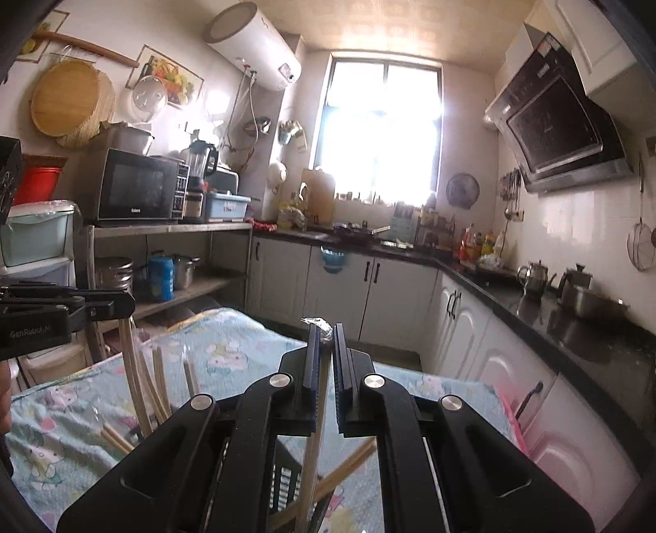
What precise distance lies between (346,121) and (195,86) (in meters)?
1.408

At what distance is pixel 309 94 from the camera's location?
1.974 metres

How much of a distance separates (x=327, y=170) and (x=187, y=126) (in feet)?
4.231

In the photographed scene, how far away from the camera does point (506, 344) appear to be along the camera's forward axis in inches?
20.42

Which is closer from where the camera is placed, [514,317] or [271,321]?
[514,317]

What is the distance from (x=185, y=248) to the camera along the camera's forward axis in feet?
5.057

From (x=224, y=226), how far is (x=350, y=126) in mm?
1542

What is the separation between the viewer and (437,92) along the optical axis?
181.2 cm

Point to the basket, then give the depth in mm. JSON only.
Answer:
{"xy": [283, 480], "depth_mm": 154}

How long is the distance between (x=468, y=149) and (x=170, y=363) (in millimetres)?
2374

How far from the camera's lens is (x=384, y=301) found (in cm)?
155.8

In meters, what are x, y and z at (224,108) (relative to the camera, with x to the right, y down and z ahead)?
(-0.753, -1.205, 1.486)

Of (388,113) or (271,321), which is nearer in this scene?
(271,321)

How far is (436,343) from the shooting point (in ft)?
3.995

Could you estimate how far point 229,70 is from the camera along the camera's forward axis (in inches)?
53.16

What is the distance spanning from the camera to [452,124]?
1.750 metres

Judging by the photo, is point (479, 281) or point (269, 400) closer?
point (269, 400)

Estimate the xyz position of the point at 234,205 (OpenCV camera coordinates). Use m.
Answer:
(-0.578, -0.411, 1.491)
